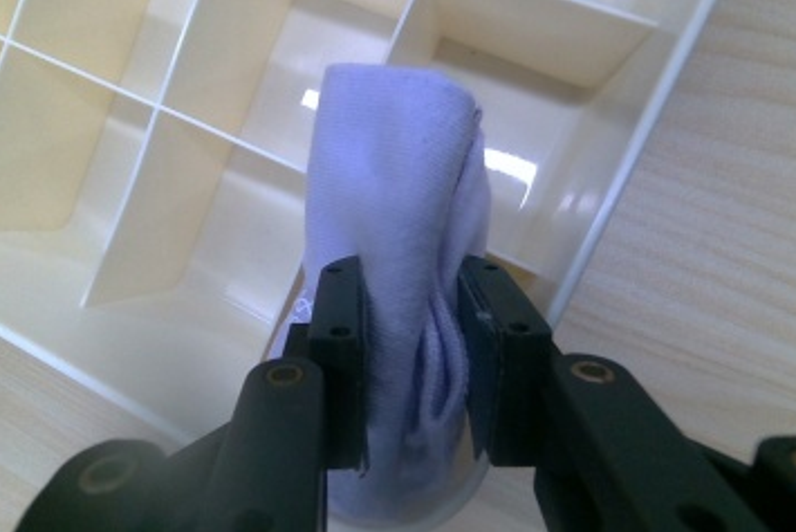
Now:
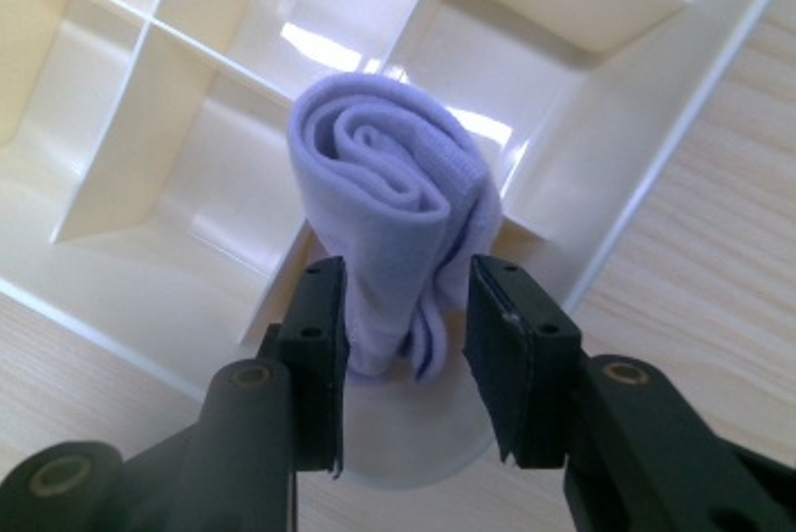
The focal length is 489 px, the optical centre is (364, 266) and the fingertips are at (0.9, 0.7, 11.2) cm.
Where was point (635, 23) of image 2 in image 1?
[614, 51]
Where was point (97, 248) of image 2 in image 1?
[127, 311]
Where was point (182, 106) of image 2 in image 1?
[203, 178]
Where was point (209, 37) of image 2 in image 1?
[220, 119]
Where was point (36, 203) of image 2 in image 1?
[77, 273]
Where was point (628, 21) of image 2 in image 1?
[608, 50]
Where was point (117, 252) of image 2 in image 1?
[144, 313]
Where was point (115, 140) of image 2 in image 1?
[135, 210]
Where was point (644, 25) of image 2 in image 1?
[623, 52]
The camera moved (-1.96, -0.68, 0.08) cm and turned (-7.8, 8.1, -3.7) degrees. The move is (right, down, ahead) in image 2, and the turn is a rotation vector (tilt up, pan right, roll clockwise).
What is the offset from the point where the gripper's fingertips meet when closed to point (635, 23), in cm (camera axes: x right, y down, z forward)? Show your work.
Same point in image 1: (614, 51)
Lens distortion: small
Corrected for the turn = (614, 51) rotated by (7.8, -8.1, 3.7) degrees = (561, -2)
Parallax in x = 561 − 635 = -74 px
Pixels from centre = 561 − 364 = 197 px
Depth = (focal length × move right − pixels from centre × move ahead) ÷ parallax = (489 × (-1.96) − 197 × 0.08) ÷ (-74) = (-958.44 − 15.76) ÷ (-74) = -974.2 ÷ (-74) = 13.2 cm
Right of the camera = (x − centre x) × depth ÷ focal length = (635 − 364) × 13.2 ÷ 489 = 7.3 cm
Down from the camera = (y − centre y) × depth ÷ focal length = (23 − 266) × 13.2 ÷ 489 = -6.6 cm
From the fingertips = (right, down, depth) − fingertips = (7.3, -6.6, 13.2) − (0.9, 0.7, 11.2) = (6.4, -7.3, 2.0) cm
Between the fingers? no
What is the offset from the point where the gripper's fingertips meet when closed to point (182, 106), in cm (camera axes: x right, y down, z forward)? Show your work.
Same point in image 1: (203, 178)
Lens distortion: small
Corrected for the turn = (203, 178) rotated by (7.8, -8.1, 3.7) degrees = (123, 86)
Parallax in x = 123 − 182 = -59 px
Pixels from centre = 123 − 364 = -241 px
Depth = (focal length × move right − pixels from centre × move ahead) ÷ parallax = (489 × (-1.96) − (-241) × 0.08) ÷ (-59) = (-958.44 − (-19.28)) ÷ (-59) = -939.16 ÷ (-59) = 15.9 cm
Right of the camera = (x − centre x) × depth ÷ focal length = (182 − 364) × 15.9 ÷ 489 = -5.9 cm
Down from the camera = (y − centre y) × depth ÷ focal length = (106 − 266) × 15.9 ÷ 489 = -5.2 cm
From the fingertips = (right, down, depth) − fingertips = (-5.9, -5.2, 15.9) − (0.9, 0.7, 11.2) = (-6.8, -5.9, 4.7) cm
Between the fingers? no
